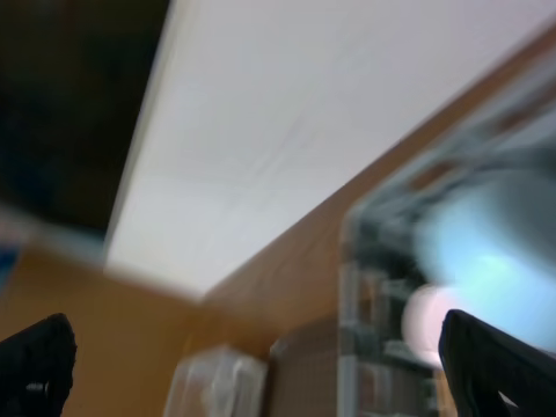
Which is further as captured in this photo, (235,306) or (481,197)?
(235,306)

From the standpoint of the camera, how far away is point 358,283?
0.387 metres

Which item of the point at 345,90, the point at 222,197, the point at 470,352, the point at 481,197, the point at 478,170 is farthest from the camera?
the point at 222,197

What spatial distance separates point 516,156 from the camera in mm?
316

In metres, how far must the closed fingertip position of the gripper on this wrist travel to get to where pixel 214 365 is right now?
0.704

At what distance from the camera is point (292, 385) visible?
58.7 centimetres

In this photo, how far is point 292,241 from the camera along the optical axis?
2.595 feet

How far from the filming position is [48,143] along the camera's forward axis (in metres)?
0.819

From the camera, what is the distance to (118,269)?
49.09 inches

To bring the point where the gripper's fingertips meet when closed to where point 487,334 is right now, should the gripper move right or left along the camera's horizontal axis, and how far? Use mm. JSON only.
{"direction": "right", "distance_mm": 51}

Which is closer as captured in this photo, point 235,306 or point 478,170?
point 478,170

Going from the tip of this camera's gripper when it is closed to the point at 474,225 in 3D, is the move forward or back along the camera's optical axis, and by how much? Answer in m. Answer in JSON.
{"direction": "forward", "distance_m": 0.133}

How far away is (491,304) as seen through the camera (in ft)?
0.732

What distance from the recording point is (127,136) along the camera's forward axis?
2.445ft

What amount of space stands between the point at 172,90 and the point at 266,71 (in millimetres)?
157

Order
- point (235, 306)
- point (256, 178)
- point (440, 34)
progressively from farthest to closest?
point (235, 306) → point (256, 178) → point (440, 34)

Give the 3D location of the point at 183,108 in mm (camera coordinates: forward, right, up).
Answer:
(585, -150, 159)

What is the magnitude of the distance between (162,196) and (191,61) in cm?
37.2

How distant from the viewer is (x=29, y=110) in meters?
0.750

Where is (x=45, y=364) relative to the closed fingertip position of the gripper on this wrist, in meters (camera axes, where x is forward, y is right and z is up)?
(-0.016, -0.043, 0.000)

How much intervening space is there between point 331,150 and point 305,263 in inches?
8.67

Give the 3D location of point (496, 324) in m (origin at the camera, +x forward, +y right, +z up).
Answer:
(0.226, 0.125, -0.067)

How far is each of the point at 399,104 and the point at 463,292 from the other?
0.347 m

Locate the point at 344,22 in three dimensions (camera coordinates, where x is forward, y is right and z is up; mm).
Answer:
(438, 76, 215)

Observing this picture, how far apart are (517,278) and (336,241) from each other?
1.391ft

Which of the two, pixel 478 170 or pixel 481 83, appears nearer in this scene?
pixel 478 170

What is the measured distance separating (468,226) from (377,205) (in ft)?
0.573
